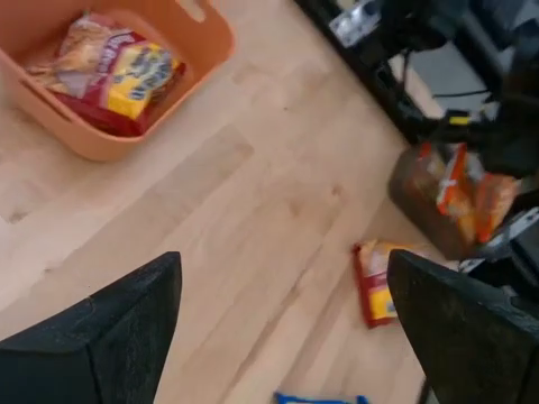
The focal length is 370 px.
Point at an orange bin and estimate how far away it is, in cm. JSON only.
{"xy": [25, 23], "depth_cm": 29.6}
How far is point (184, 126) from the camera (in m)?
0.407
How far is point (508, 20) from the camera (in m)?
0.866
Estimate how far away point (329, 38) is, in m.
0.606
